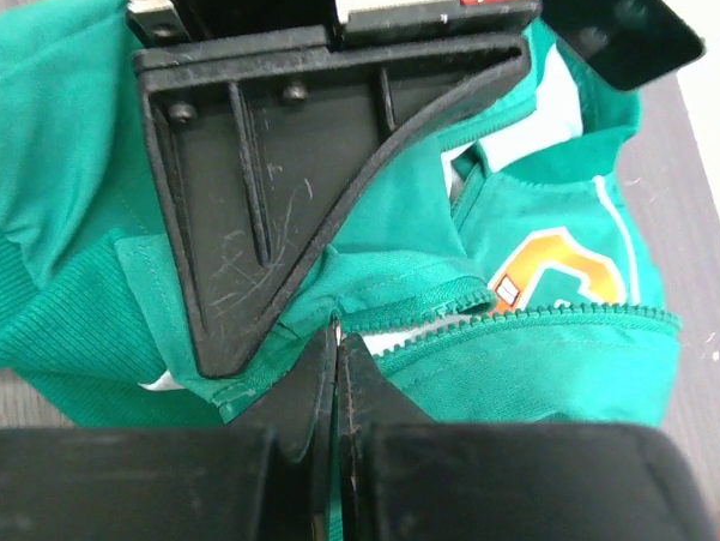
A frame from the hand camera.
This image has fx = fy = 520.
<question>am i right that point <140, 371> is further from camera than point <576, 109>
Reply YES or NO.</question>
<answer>NO.</answer>
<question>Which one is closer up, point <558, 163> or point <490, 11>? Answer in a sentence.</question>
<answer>That would be point <490, 11>.</answer>
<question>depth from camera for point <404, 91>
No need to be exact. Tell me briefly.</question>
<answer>Approximately 5 in.</answer>
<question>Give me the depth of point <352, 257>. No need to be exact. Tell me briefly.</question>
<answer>Maybe 6 in.</answer>
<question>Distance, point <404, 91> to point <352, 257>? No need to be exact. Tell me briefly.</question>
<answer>Around 2 in.</answer>
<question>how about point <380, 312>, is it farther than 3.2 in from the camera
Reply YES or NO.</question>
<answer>YES.</answer>
